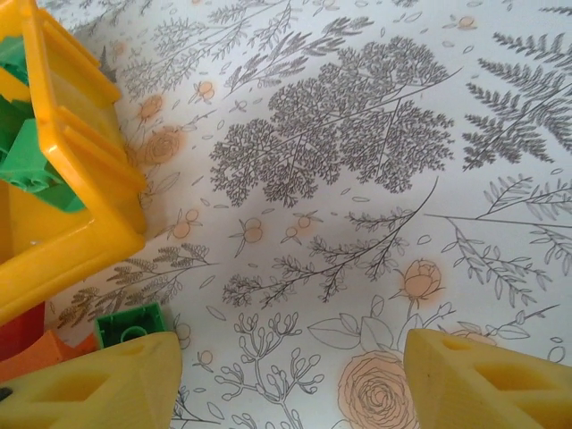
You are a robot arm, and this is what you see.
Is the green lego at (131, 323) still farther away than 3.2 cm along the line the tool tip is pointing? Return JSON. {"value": true}
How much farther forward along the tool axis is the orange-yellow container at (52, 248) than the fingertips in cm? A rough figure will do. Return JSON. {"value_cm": 9}
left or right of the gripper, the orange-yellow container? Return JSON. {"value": "left"}
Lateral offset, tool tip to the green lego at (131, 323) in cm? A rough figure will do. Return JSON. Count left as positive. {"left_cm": 8}
